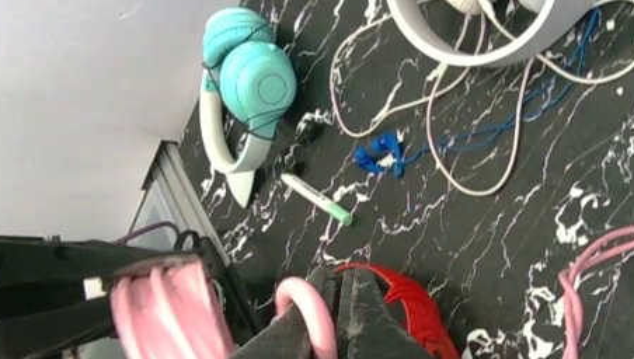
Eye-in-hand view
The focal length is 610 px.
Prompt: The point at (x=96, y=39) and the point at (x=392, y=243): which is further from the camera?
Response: point at (x=96, y=39)

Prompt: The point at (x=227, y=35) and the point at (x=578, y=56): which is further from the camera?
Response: point at (x=227, y=35)

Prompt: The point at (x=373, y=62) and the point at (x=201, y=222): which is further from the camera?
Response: point at (x=201, y=222)

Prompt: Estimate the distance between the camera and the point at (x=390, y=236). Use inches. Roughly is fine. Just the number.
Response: 22

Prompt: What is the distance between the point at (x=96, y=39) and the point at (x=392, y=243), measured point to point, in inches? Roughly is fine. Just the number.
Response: 20

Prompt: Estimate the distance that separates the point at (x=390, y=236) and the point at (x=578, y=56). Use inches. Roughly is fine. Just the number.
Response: 9

